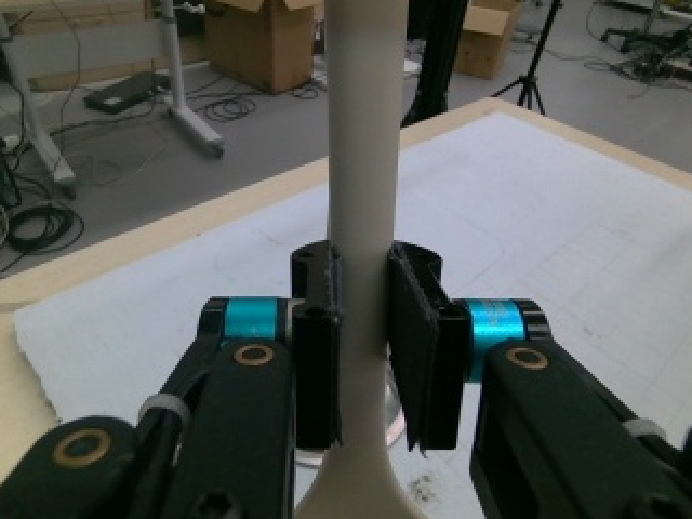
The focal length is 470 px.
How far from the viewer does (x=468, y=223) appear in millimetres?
573

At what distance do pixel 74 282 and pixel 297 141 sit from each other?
1.68 meters

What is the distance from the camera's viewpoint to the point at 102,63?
1738mm

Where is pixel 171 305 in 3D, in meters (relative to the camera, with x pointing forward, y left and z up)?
(0.424, 0.161, -0.043)

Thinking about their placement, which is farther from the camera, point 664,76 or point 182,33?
point 664,76

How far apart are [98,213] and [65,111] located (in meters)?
0.84

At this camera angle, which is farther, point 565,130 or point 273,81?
point 273,81

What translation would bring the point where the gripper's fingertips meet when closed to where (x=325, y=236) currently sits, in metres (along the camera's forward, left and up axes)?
(0.411, 0.026, 0.033)

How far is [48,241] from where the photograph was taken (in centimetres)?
139.3

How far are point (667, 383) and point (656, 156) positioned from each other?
2363mm

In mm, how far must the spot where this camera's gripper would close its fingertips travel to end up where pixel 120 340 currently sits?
340

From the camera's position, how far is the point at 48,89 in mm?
2122

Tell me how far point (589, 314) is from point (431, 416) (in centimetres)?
45.7

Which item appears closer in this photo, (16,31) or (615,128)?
(16,31)

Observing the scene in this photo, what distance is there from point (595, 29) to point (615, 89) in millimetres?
1352

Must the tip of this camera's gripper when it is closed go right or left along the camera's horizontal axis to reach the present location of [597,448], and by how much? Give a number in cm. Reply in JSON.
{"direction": "right", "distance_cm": 2.6}

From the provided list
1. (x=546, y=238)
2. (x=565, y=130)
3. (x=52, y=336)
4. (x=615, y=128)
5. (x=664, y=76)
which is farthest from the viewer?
(x=664, y=76)

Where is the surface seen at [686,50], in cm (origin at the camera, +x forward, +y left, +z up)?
(347.0, -240.9, 148.2)

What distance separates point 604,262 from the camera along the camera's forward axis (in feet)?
1.78

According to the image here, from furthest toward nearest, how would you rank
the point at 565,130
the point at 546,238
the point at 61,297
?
1. the point at 565,130
2. the point at 546,238
3. the point at 61,297

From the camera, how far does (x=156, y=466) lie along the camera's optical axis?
5.4 centimetres

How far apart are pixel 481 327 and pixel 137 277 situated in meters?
0.43

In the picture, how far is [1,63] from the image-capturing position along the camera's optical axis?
6.869 ft

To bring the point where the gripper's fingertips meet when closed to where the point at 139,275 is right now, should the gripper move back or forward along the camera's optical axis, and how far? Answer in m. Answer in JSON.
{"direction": "forward", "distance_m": 0.335}

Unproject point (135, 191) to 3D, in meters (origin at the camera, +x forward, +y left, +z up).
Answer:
(1.633, 0.756, 0.244)

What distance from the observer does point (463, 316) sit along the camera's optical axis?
7.8 centimetres

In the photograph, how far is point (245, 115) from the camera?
2.17m
